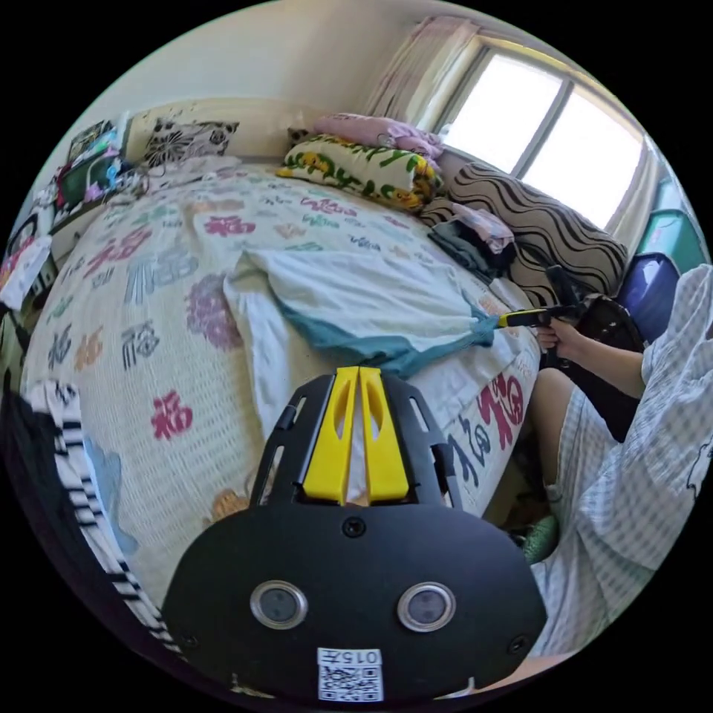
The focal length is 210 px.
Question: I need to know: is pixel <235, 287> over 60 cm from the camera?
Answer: No

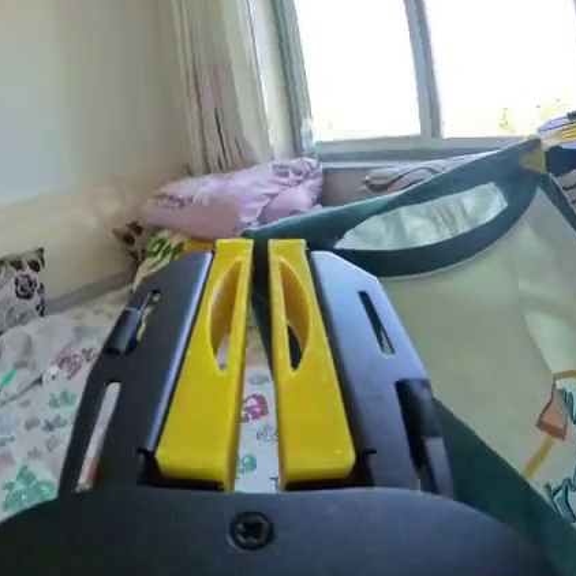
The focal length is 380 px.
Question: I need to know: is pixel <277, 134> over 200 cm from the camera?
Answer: Yes

